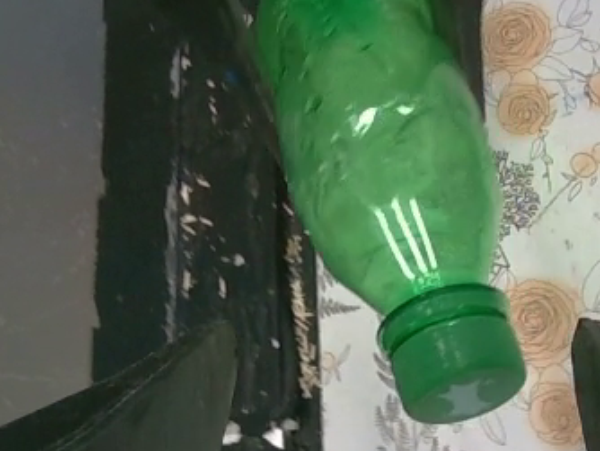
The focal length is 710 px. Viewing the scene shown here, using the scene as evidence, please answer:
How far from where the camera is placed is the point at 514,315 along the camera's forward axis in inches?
12.27

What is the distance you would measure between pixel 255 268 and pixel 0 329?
17.6 centimetres

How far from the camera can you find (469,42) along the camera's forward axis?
0.211 m

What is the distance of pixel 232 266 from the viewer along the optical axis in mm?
395

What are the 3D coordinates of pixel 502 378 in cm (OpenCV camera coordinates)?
(4.4, 3.4, 15.0)

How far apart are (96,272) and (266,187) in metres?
0.116

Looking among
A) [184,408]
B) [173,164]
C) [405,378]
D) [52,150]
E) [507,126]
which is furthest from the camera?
[52,150]

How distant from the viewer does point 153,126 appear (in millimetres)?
446

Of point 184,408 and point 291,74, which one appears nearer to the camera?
point 184,408

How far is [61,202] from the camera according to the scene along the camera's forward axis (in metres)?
0.463

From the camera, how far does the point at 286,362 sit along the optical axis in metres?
0.367

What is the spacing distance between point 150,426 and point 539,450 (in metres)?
0.233

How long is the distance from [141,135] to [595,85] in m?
0.267

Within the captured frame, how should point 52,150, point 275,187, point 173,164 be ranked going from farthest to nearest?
point 52,150, point 173,164, point 275,187

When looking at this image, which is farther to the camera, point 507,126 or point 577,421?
point 507,126

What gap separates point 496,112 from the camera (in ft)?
1.125

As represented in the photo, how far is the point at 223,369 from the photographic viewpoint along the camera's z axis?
0.477 ft

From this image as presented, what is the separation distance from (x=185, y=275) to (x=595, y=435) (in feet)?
1.009

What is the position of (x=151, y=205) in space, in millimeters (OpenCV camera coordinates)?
(-84, -11, 429)

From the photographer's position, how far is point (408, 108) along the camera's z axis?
0.173 metres

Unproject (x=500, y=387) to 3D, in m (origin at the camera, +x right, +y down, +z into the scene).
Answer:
(0.045, 0.036, 0.152)

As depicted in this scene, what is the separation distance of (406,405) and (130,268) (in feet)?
0.972

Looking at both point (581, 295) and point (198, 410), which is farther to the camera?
point (581, 295)
